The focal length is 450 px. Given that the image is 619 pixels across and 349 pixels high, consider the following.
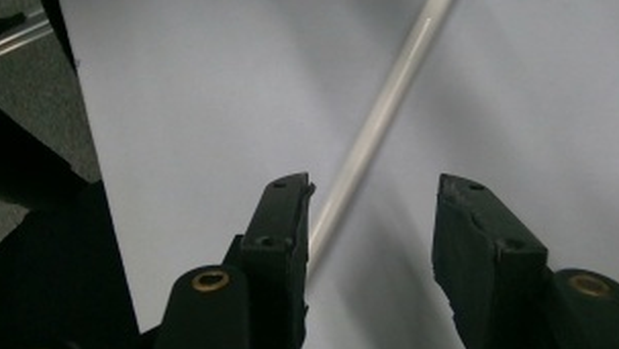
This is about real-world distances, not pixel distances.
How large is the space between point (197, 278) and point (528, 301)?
49mm

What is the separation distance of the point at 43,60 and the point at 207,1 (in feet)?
2.819

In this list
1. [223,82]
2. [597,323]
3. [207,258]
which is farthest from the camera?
[223,82]

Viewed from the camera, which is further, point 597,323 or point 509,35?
point 509,35

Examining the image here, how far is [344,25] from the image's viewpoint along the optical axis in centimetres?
16.4

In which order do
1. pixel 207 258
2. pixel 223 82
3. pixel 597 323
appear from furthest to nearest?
pixel 223 82 → pixel 207 258 → pixel 597 323

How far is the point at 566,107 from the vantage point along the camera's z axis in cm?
14.1

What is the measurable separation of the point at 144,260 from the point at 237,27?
9.3cm

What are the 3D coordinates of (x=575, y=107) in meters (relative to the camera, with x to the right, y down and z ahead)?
(0.086, -0.022, 0.140)

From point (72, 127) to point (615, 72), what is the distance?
2.845 ft

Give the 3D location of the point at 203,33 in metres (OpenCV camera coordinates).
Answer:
(-0.041, -0.055, 0.175)

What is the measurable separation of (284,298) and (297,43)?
0.116 meters

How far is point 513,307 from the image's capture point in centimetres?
6.2

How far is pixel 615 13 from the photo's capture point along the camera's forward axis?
14.6 centimetres

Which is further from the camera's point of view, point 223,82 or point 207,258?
point 223,82

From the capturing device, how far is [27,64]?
0.885 meters

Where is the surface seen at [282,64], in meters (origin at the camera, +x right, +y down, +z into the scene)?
(-0.010, -0.041, 0.164)

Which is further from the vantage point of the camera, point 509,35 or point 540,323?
point 509,35

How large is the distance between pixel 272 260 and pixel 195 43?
0.128 metres

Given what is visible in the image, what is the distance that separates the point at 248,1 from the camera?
175mm

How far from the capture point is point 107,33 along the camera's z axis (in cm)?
18.5

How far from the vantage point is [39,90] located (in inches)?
33.96

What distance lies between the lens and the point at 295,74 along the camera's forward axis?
0.162 meters
